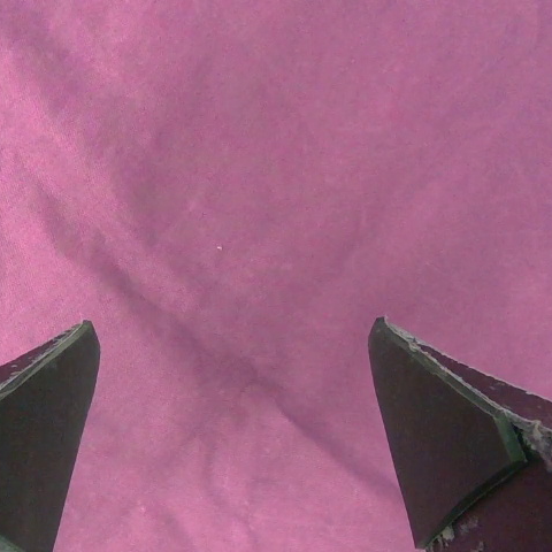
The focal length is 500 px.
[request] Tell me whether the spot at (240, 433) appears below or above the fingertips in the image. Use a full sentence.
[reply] The spot at (240, 433) appears below the fingertips in the image.
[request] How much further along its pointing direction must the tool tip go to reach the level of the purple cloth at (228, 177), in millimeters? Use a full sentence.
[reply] For the fingertips to be even with the purple cloth at (228, 177), the arm must advance 88 millimeters.
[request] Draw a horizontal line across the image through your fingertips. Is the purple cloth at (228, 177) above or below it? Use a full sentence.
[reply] The purple cloth at (228, 177) appears above the fingertips in the image.
